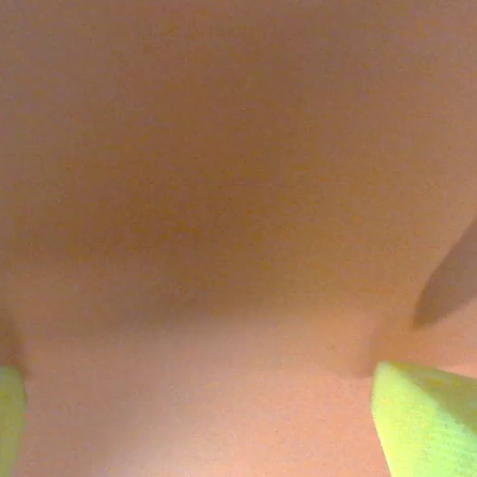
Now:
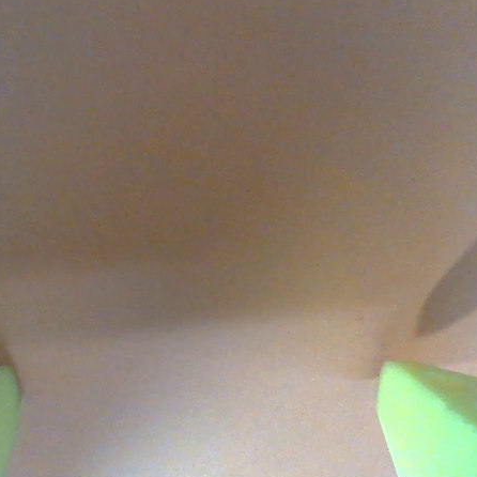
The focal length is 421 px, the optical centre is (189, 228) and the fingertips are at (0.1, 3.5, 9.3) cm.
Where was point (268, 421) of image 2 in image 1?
[265, 425]
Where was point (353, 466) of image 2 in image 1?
[348, 471]
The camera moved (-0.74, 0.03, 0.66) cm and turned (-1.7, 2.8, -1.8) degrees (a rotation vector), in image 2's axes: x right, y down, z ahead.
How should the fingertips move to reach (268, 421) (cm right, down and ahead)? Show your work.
In image 1: (265, 425)
Lens distortion: small
With the camera's turn undone = (265, 425) rotated by (1.7, -2.8, 1.8) degrees = (237, 411)
Parallax in x = 237 − 268 = -31 px
Pixels from centre = 237 − 189 = 48 px
Depth = (focal length × move right − pixels from centre × move ahead) ÷ parallax = (421 × (-0.74) − 48 × 0.66) ÷ (-31) = (-311.54 − 31.68) ÷ (-31) = -343.22 ÷ (-31) = 11.1 cm
Right of the camera = (x − centre x) × depth ÷ focal length = (268 − 189) × 11.1 ÷ 421 = 2.1 cm
Down from the camera = (y − centre y) × depth ÷ focal length = (421 − 228) × 11.1 ÷ 421 = 5.1 cm
From the fingertips = (right, down, depth) − fingertips = (2.1, 5.1, 11.1) − (0.1, 3.5, 9.3) = (2.0, 1.6, 1.8) cm
If I closed now, would that point be between the fingertips? no
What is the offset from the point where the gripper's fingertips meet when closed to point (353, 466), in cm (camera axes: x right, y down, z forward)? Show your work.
In image 1: (348, 471)
Lens distortion: small
With the camera's turn undone = (348, 471) rotated by (1.7, -2.8, 1.8) degrees = (315, 455)
Parallax in x = 315 − 353 = -38 px
Pixels from centre = 315 − 189 = 126 px
Depth = (focal length × move right − pixels from centre × move ahead) ÷ parallax = (421 × (-0.74) − 126 × 0.66) ÷ (-38) = (-311.54 − 83.16) ÷ (-38) = -394.7 ÷ (-38) = 10.4 cm
Right of the camera = (x − centre x) × depth ÷ focal length = (353 − 189) × 10.4 ÷ 421 = 4.1 cm
Down from the camera = (y − centre y) × depth ÷ focal length = (466 − 228) × 10.4 ÷ 421 = 5.9 cm
From the fingertips = (right, down, depth) − fingertips = (4.1, 5.9, 10.4) − (0.1, 3.5, 9.3) = (4.0, 2.4, 1.1) cm
If I closed now, would that point be between the fingertips? no
